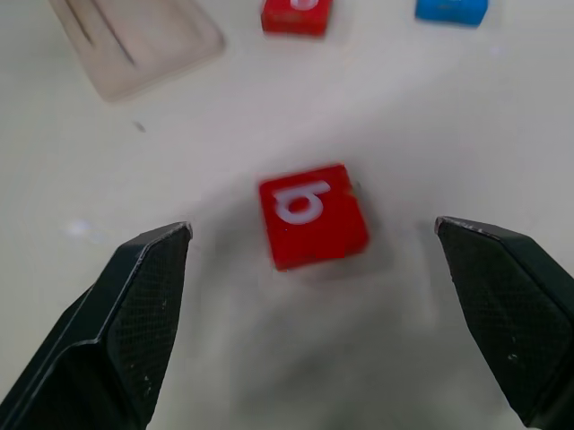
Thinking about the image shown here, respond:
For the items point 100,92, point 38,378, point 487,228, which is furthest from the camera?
point 100,92

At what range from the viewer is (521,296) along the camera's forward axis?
0.221 feet

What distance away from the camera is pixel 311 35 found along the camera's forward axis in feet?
0.544

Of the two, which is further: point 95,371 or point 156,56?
point 156,56

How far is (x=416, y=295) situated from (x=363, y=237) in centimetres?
2.3

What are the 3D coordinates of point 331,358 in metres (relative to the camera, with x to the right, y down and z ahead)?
(0.014, 0.041, 0.100)

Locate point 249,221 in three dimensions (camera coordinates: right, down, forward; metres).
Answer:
(-0.011, 0.002, 0.120)

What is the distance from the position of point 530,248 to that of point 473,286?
1.7 centimetres

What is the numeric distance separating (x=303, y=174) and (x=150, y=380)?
7.7 centimetres

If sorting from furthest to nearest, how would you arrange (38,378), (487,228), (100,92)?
(100,92)
(487,228)
(38,378)

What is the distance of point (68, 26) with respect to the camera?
185 mm

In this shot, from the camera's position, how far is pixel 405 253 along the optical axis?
0.367ft

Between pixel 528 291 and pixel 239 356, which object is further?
pixel 239 356

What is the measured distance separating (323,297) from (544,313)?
2.28 inches

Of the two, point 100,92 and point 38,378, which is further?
point 100,92

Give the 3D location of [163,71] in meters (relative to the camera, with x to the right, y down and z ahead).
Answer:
(-0.055, -0.067, 0.163)

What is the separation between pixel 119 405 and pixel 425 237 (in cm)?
9.5

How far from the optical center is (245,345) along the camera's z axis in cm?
10.3

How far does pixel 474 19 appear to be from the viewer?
0.161 metres

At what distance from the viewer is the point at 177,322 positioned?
8.7 cm

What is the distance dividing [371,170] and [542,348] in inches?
3.02

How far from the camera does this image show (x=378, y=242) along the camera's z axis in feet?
0.376

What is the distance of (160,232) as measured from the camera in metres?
0.089
